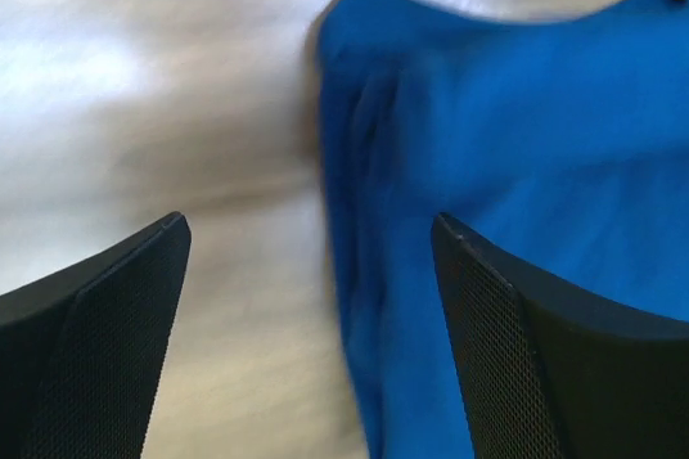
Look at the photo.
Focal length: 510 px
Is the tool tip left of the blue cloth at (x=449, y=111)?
yes
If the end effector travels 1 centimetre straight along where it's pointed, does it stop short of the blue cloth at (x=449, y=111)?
yes
